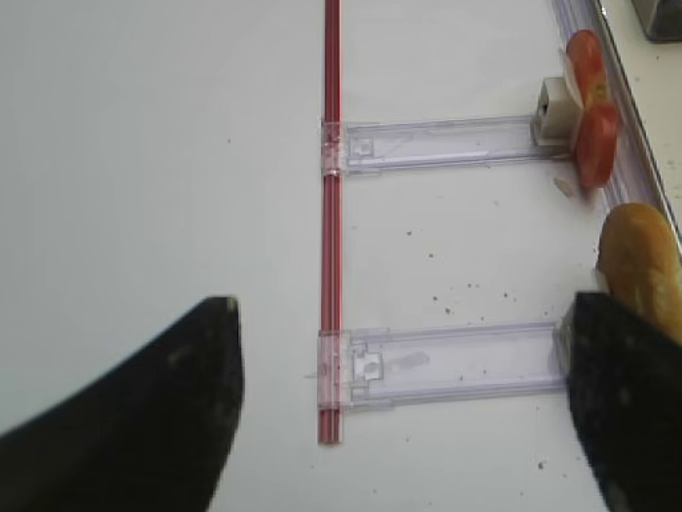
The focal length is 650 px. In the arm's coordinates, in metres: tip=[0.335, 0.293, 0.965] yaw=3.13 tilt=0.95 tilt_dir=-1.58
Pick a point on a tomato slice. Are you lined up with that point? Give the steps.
Tomato slice: at (601, 123)
Going straight down, the gripper lands at: (403, 505)
Error right in the image ~ 0.105 m
Error up in the image ~ 0.173 m
Image right, in the arm's axes = (cos(yaw), sin(yaw)) = (cos(3.13), sin(3.13)) = (-1.000, 0.012)
Image up, in the arm's axes = (-sin(yaw), cos(yaw)) = (-0.012, -1.000)
Move = error right * image right + error up * image up = 0.105 * (-1.000, 0.012) + 0.173 * (-0.012, -1.000) = (-0.107, -0.172) m
Target = tip + move = (0.335, 0.293) + (-0.107, -0.172) = (0.228, 0.121) m
Distance to move = sqrt((-0.107)**2 + (-0.172)**2) = 0.203 m
Lined up (within 0.02 m)? 0.203 >= 0.02, so no
